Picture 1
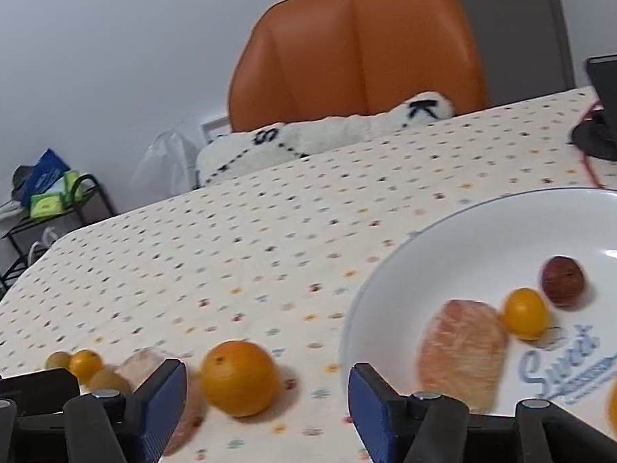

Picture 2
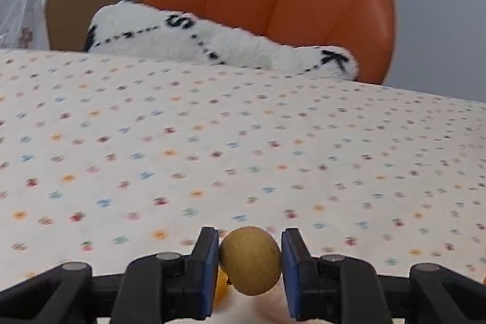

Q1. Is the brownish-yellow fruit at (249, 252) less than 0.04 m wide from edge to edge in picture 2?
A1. Yes.

